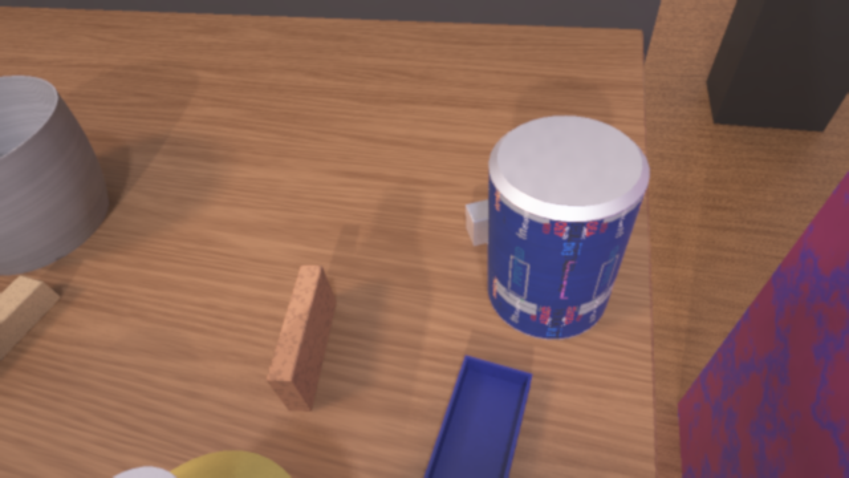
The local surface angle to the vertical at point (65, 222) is 14°.
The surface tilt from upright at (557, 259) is 0°.
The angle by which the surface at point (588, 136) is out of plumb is 90°.
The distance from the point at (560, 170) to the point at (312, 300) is 15.1 cm.
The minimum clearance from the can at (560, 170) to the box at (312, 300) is 9.8 cm.
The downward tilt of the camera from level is 49°.
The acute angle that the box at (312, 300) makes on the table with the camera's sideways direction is 86°.
